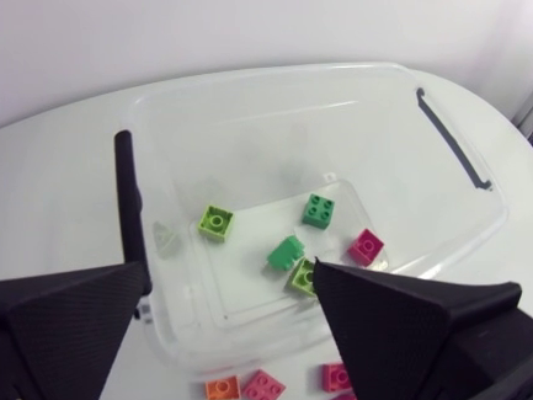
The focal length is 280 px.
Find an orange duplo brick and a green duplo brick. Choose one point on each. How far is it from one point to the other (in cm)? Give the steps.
Orange duplo brick: pixel (222, 389), depth ≈ 22.3 cm
Green duplo brick: pixel (282, 259), depth ≈ 28.5 cm
Gap in the image plane ≈ 13.6 cm
Depth gap = 28.5 - 22.3 = 6.2 cm
Distance = √(gap in the image plane² + depth gap²) = √(13.6² + 6.2²) = 14.9 cm
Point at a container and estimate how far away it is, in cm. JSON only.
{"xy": [255, 138], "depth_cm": 25.2}
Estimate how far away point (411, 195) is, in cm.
27.0
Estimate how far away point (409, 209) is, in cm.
30.1
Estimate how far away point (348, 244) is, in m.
0.315
